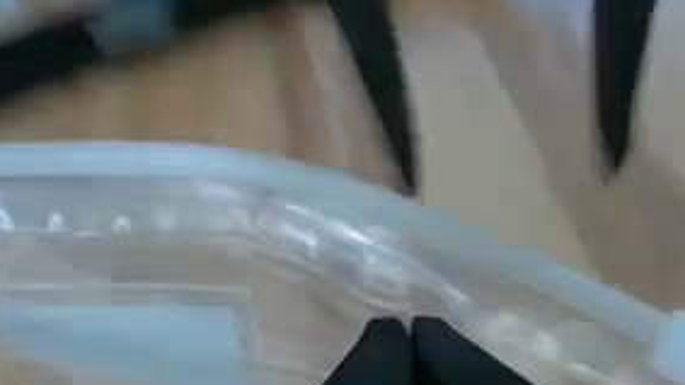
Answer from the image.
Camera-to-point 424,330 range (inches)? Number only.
4.0
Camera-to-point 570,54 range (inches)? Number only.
15.3
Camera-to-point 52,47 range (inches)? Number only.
20.4
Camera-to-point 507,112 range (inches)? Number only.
14.7
